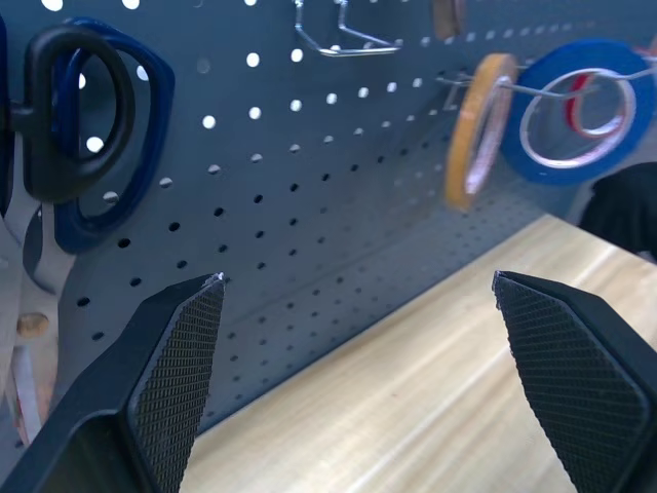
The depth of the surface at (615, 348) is 7 centimetres.
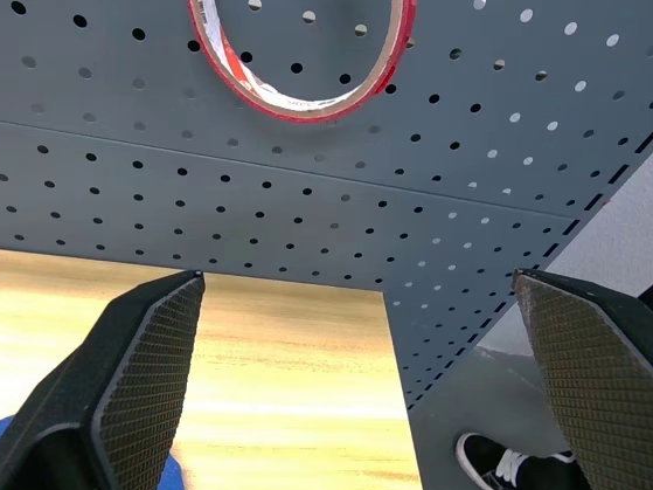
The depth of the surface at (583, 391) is 8 centimetres.
